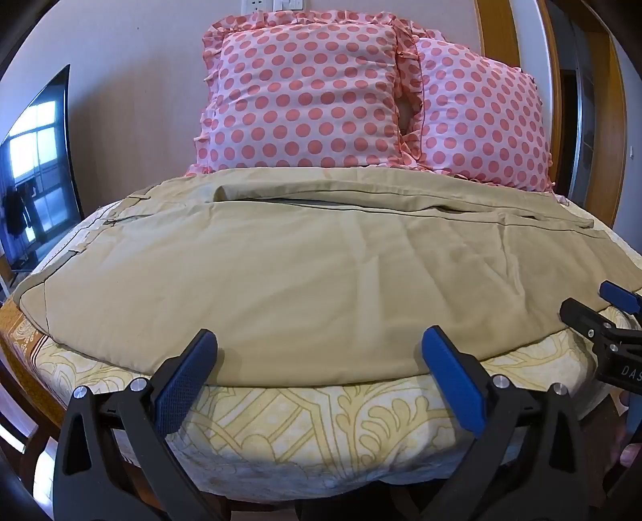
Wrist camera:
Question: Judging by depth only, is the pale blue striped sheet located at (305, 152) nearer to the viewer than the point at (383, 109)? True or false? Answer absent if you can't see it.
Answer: absent

